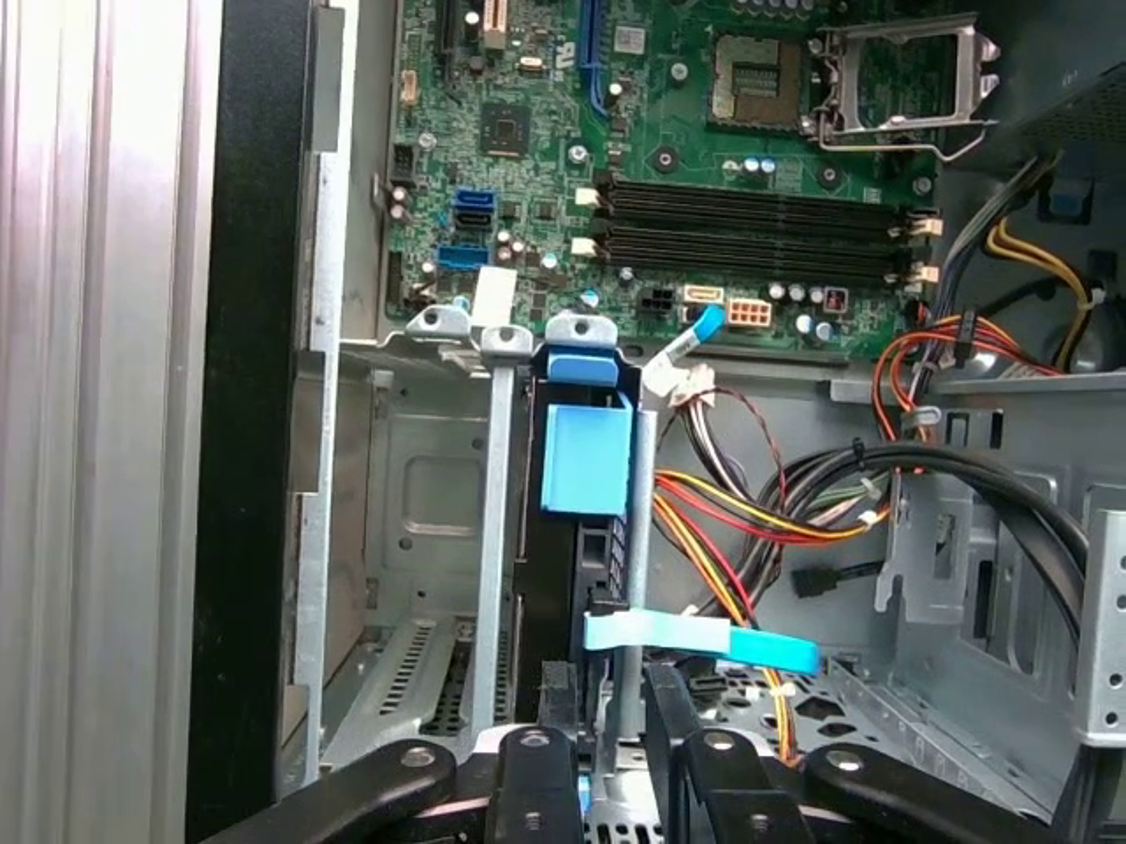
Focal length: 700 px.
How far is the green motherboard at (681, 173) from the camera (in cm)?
31.3
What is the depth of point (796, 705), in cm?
29.4
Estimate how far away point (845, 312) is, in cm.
31.6
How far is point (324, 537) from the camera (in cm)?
15.9
